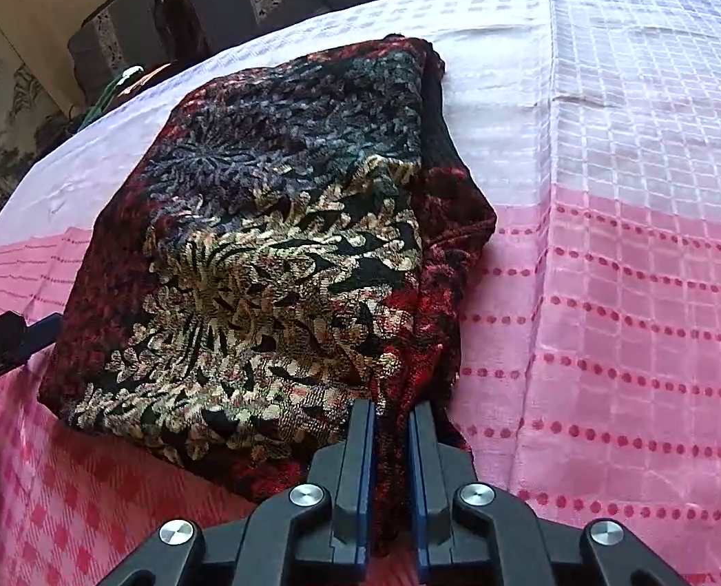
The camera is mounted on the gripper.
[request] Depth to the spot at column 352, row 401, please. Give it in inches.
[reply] 4.9 in
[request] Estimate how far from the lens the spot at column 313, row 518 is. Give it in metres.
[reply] 0.072 m
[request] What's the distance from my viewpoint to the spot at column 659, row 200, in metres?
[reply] 0.141 m
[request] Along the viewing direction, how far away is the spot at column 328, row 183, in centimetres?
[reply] 17.3 cm
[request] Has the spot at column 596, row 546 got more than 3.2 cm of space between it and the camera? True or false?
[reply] true
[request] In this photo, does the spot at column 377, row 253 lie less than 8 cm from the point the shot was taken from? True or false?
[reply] false
